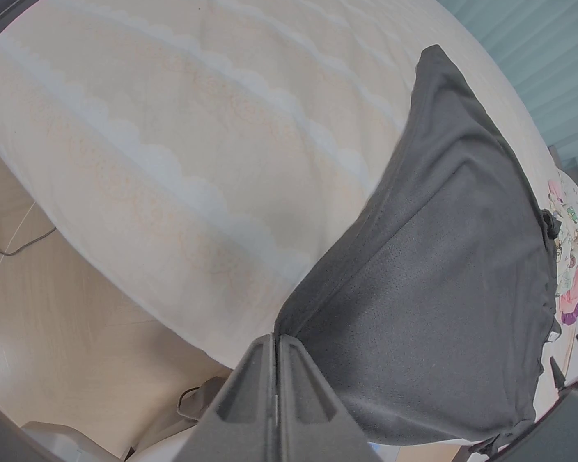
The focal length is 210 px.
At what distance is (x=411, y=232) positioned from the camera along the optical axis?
0.130 meters

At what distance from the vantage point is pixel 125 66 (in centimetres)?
9.1

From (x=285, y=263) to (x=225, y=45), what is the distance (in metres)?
0.153

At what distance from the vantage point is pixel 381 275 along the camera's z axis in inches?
4.76

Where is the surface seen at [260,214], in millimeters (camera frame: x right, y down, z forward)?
(-14, -8, 106)

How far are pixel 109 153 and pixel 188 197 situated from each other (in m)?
0.051

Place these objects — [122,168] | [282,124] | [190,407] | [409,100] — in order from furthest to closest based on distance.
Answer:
[190,407] → [409,100] → [282,124] → [122,168]

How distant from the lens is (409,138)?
0.155 m

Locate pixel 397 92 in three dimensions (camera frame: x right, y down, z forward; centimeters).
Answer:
(10.5, -13.1, 16.9)

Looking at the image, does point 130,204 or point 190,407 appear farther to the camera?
point 190,407

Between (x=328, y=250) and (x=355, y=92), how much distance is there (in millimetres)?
128

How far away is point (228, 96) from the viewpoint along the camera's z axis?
0.110m

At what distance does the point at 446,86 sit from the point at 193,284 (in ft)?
1.087

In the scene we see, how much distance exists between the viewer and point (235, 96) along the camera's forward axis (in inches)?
4.40

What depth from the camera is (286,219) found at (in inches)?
4.35

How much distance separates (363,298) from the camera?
0.117 metres

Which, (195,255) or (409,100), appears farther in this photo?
(409,100)

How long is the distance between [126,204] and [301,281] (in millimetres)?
96

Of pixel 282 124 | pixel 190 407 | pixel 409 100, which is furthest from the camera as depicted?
pixel 190 407

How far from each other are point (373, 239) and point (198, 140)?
11.0cm

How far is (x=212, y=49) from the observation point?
11.2cm

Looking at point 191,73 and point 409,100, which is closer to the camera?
point 191,73

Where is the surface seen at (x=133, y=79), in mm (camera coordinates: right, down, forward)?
(-93, -93, 92)
